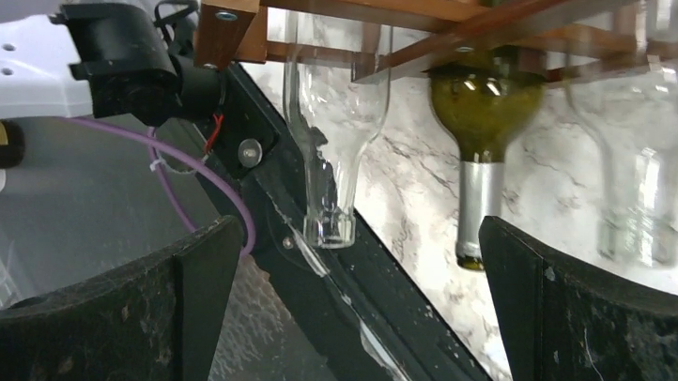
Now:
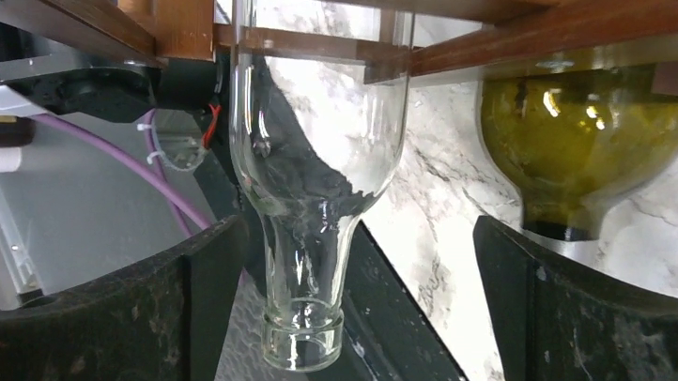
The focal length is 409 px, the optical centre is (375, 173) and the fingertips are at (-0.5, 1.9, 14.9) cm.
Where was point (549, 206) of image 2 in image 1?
[474, 142]
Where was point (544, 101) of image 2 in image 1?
[466, 83]
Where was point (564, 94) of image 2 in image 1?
[476, 78]
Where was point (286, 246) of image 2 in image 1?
[315, 174]
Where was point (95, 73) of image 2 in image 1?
[151, 75]
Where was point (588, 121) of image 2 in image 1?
[490, 91]
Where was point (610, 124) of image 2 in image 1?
[502, 92]
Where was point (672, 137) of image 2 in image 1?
[535, 99]
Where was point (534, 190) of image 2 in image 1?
[466, 136]
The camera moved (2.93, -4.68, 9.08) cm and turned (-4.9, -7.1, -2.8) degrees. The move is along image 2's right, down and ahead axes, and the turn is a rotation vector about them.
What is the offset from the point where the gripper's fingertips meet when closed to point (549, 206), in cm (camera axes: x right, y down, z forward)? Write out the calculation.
In image 1: (474, 142)
Lens distortion: small
Corrected for the turn = (474, 142) rotated by (4.9, 7.1, 2.8) degrees = (533, 111)
Disparity in y = 111 - 206 = -95 px
Pixels from centre = 111 - 173 = -62 px
Depth = (focal length · move down - pixels from centre · move ahead) / disparity = (409 · (-4.68) - (-62) · 9.08) / (-95) = (-1914.12 - (-562.96)) / (-95) = -1351.16 / (-95) = 14.2 cm
Right of the camera = (x - centre x) · depth / focal length = (549 - 375) · 14.2 / 409 = 6.0 cm
Down from the camera = (y - centre y) · depth / focal length = (206 - 173) · 14.2 / 409 = 1.1 cm
From the fingertips = (right, down, depth) - fingertips = (6.0, 1.1, 14.2) - (-0.5, 1.9, 14.9) = (6.5, -0.8, -0.7) cm
Between the fingers? no
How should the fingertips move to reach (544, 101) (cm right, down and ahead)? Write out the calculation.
In image 1: (466, 83)
Lens distortion: small
Corrected for the turn = (466, 83) rotated by (4.9, 7.1, 2.8) degrees = (529, 48)
Disparity in y = 48 - 101 = -53 px
Pixels from centre = 48 - 173 = -125 px
Depth = (focal length · move down - pixels from centre · move ahead) / disparity = (409 · (-4.68) - (-125) · 9.08) / (-53) = (-1914.12 - (-1135)) / (-53) = -779.12 / (-53) = 14.7 cm
Right of the camera = (x - centre x) · depth / focal length = (544 - 375) · 14.7 / 409 = 6.1 cm
Down from the camera = (y - centre y) · depth / focal length = (101 - 173) · 14.7 / 409 = -2.6 cm
From the fingertips = (right, down, depth) - fingertips = (6.1, -2.6, 14.7) - (-0.5, 1.9, 14.9) = (6.6, -4.5, -0.2) cm
Between the fingers? no
